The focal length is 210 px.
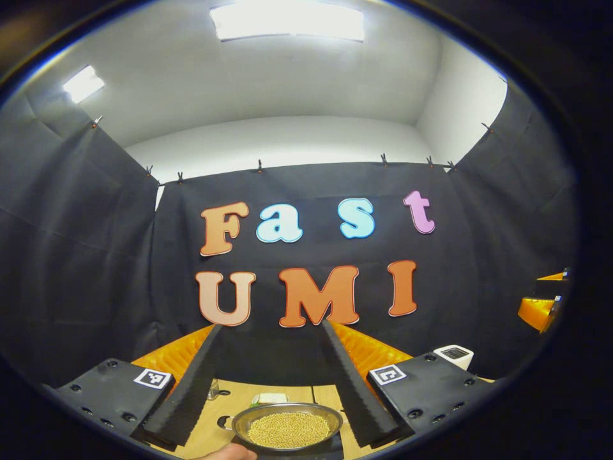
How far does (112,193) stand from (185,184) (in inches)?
22.36

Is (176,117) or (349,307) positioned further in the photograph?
(176,117)

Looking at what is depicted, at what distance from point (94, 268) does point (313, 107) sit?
3.05 meters

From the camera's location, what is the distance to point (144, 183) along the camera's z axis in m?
0.86

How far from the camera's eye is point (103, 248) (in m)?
0.48

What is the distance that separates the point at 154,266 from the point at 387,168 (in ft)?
4.91

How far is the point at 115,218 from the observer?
58.6 cm

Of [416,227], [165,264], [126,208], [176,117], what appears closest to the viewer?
[126,208]

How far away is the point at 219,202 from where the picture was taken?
1.05m

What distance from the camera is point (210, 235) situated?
952 millimetres

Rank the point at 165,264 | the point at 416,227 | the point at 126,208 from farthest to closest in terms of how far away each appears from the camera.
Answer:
1. the point at 416,227
2. the point at 165,264
3. the point at 126,208

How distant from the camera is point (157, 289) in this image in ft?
2.44

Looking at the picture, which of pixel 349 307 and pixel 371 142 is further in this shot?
pixel 371 142

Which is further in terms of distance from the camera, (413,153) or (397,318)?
(413,153)

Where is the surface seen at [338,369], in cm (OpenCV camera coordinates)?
(2.3, 8.7, 8.7)

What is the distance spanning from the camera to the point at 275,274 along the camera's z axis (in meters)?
0.87

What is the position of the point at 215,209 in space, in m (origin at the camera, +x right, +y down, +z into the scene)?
(-0.495, -0.132, 1.025)

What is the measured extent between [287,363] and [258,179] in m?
1.11

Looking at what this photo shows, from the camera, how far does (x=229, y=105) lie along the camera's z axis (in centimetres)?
209.5

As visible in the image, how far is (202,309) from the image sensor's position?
79.3 centimetres

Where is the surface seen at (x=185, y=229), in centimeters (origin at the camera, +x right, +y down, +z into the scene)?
(-65.6, -0.3, 96.4)

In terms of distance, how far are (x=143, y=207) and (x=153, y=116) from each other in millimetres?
2278

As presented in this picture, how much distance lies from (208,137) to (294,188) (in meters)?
2.06
